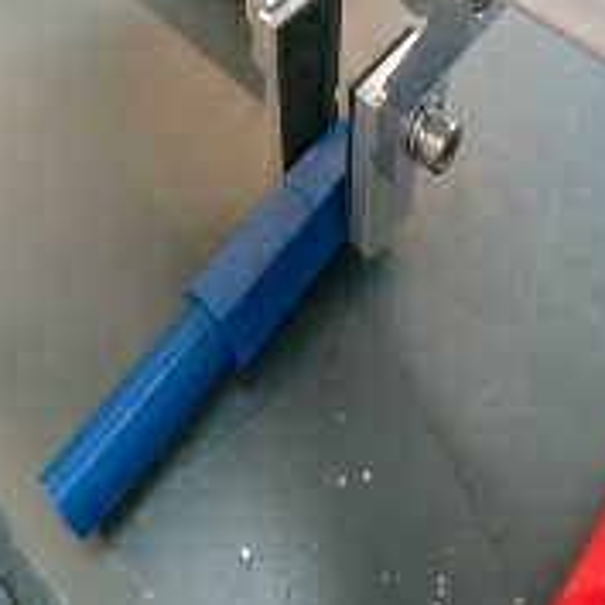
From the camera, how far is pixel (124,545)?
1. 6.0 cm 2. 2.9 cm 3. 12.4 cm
3
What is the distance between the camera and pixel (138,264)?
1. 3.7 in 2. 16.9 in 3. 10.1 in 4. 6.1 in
4
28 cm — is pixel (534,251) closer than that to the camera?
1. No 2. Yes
2
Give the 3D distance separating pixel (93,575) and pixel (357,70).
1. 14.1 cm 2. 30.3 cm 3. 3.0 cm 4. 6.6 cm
1
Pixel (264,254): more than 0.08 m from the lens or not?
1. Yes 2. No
1
